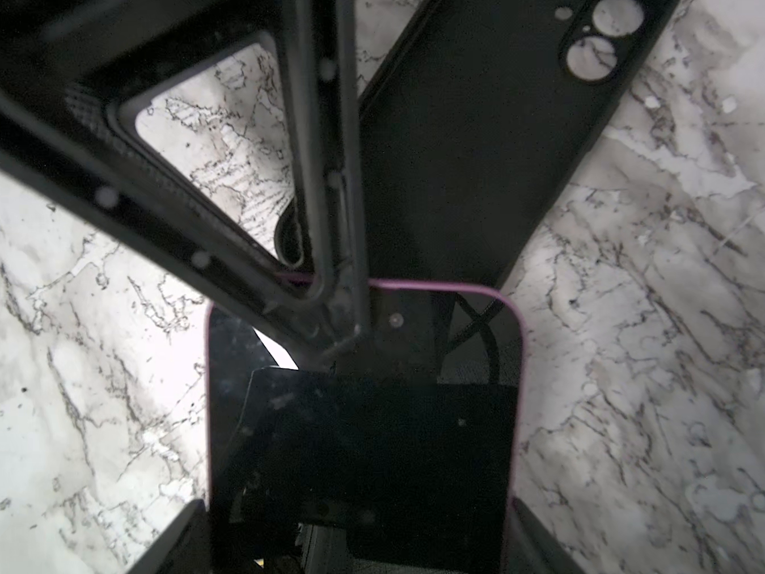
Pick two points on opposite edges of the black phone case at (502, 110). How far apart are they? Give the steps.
Actual span: about 7.5 cm
Opposite edges: (397, 42), (580, 161)
Span in the image = sqrt((580 - 397)^2 + (161 - 42)^2) = 218 px
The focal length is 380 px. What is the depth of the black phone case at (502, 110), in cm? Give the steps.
Distance from the camera = focal length * actual span / span in the image = 380 * 7.5 / 218 = 13.1 cm
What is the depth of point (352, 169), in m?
0.07
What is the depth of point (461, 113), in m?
0.14
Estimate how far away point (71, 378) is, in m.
0.14
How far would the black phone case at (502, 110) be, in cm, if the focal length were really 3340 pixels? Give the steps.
Distance from the camera = focal length * actual span / span in the image = 3340 * 7.5 / 218 = 114.9 cm
